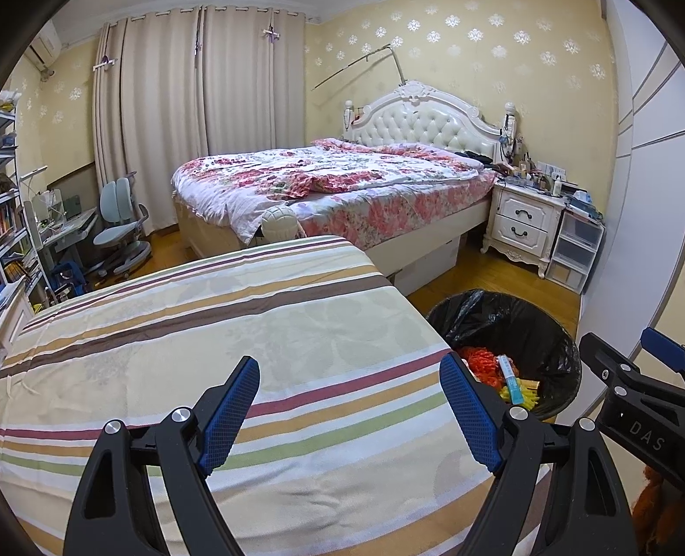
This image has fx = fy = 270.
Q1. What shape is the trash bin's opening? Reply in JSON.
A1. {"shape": "round"}

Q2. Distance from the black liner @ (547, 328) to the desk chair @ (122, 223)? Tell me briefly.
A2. Approximately 284.3 cm.

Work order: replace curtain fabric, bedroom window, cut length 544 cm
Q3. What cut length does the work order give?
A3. The work order gives a cut length of 544 cm.

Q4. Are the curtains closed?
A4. Yes, the curtains are closed.

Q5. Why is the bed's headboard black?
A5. It's white, not black.

